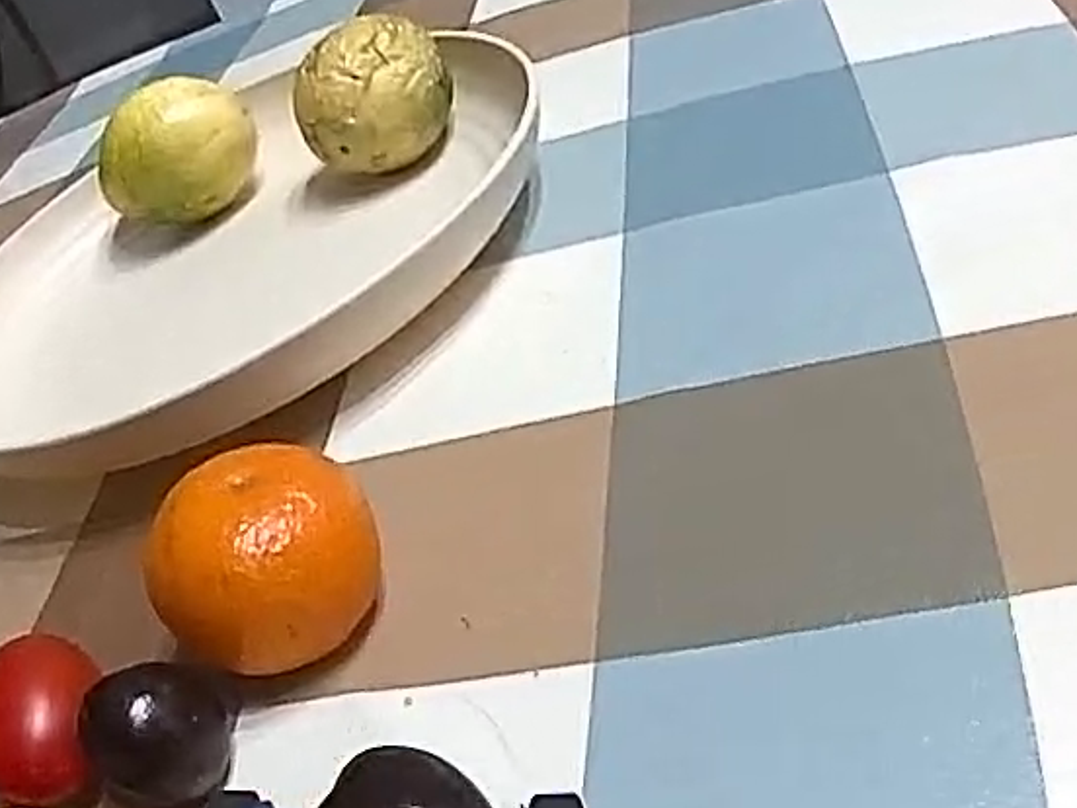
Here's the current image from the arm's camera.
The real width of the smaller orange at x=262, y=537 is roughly 0.041 metres.
